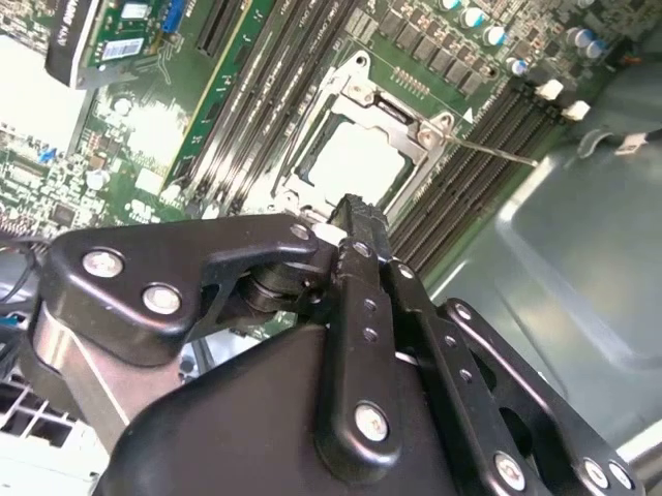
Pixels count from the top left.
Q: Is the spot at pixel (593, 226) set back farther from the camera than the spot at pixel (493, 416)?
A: Yes
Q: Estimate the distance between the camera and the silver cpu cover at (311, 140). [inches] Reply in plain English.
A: The silver cpu cover at (311, 140) is at a depth of 8.7 inches.
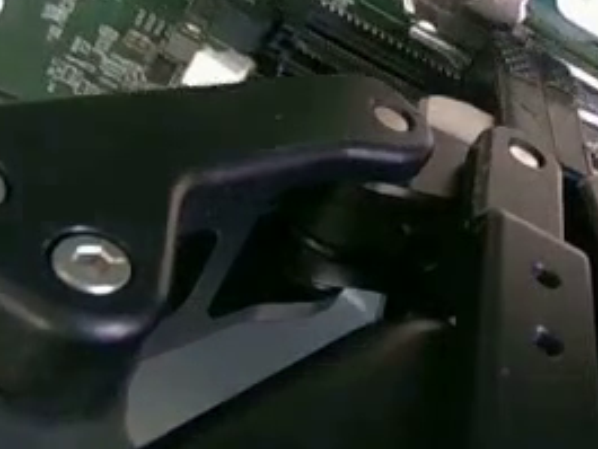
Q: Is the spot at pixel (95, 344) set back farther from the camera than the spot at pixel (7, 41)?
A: No
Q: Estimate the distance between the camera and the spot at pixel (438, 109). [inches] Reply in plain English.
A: The spot at pixel (438, 109) is at a depth of 5.0 inches.
